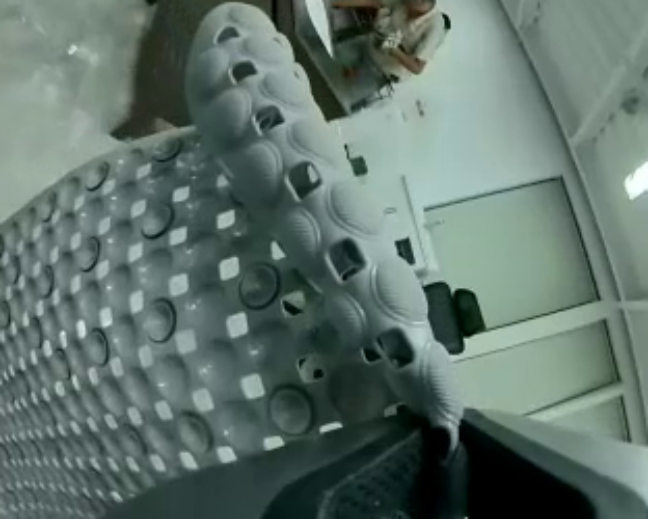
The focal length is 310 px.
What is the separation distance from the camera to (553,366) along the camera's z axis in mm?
2571

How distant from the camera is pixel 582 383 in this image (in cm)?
241.1

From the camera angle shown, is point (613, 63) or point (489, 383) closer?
point (613, 63)

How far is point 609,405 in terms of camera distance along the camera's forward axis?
2.22 m

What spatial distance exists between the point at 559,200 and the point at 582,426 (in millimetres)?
2610

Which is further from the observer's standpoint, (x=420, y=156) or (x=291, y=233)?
(x=420, y=156)

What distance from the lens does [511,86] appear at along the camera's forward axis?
118.33 inches

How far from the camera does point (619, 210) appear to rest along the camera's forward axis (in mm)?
2107

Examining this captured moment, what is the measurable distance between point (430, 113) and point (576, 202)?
1942 mm

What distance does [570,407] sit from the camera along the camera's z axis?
2.35 m

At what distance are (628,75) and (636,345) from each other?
259.2cm

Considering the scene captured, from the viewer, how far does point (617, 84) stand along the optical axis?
4.806 ft

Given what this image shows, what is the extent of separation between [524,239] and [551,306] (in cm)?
80.0

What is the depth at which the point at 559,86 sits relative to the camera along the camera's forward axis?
2.62 meters

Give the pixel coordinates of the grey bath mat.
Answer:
(136, 339)

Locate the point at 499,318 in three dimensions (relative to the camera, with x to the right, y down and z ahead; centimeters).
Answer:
(179.8, 64.2, 288.8)

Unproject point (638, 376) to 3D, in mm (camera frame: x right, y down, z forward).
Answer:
(3009, 1241, 1943)

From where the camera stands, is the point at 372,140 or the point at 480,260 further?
the point at 372,140
